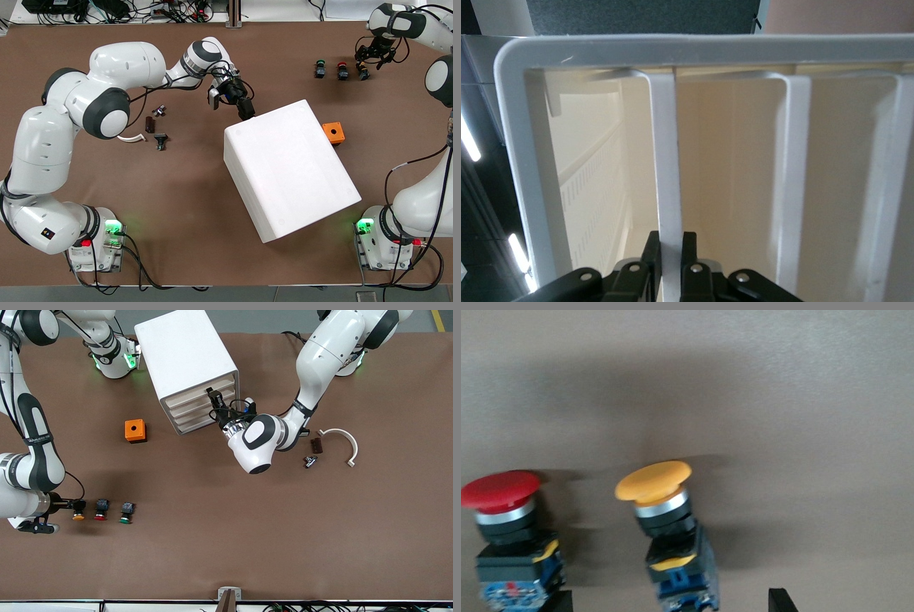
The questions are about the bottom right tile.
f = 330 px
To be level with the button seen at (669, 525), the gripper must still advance 9 millimeters.
